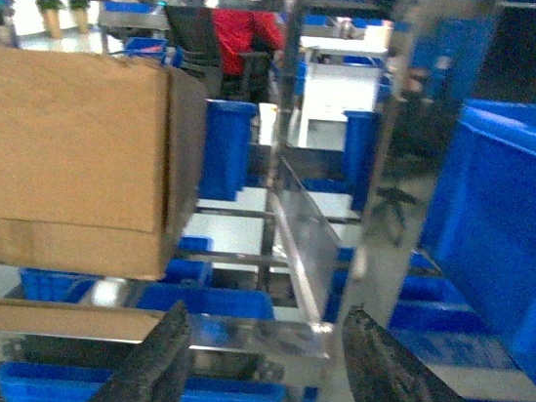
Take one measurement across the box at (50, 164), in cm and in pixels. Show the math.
Real size ≈ 18.7 cm
Edge pixels: (42, 267), (60, 53)
Size in pixels = √((60 - 42)² + (267 - 53)²) = 215 px
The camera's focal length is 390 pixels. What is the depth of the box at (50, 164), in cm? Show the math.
Distance = focal length · real size / size in pixels = 390 · 18.7 / 215 = 33.9 cm
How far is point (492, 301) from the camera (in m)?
0.365
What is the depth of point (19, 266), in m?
0.365
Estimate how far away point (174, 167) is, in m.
0.355
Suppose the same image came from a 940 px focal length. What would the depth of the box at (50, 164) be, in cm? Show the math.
Distance = focal length · real size / size in pixels = 940 · 18.7 / 215 = 81.8 cm
